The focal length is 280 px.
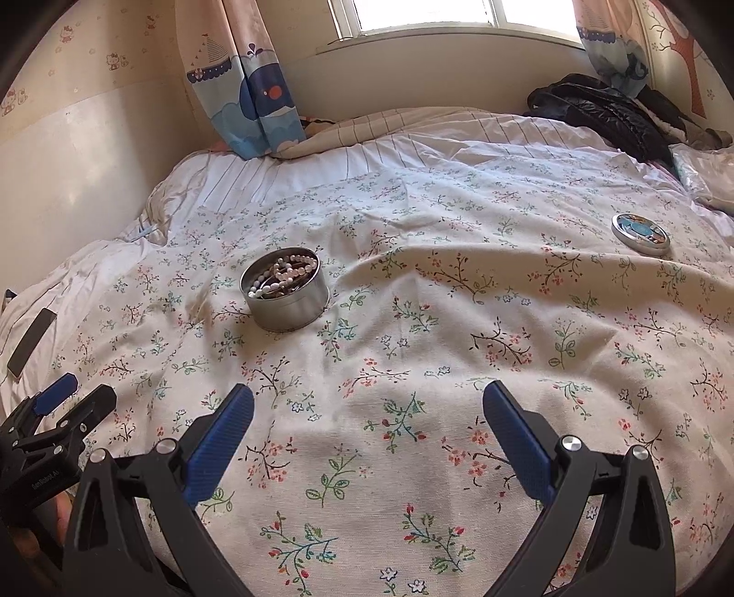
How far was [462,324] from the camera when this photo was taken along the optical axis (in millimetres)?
238

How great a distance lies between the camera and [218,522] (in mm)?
128

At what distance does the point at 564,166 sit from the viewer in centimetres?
44.4

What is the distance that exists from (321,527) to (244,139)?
3.630ft

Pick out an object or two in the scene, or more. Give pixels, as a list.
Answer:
- black jacket [601,113]
- dark phone [32,342]

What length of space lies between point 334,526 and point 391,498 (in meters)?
0.039

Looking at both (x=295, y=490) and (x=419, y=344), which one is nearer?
(x=295, y=490)

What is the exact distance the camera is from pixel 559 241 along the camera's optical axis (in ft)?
0.901

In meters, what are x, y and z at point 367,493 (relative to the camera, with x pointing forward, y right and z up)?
(0.146, -0.001, -0.113)

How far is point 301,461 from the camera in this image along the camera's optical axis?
16.4cm

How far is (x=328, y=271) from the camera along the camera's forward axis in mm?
369

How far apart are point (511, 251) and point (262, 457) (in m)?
0.284

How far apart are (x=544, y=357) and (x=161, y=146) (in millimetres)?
1357

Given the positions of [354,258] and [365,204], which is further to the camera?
[365,204]

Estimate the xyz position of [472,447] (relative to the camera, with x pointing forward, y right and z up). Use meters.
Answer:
(0.149, 0.063, -0.085)

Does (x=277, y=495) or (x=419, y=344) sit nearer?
(x=277, y=495)

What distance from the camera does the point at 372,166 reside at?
2.096 feet

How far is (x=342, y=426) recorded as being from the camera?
181mm
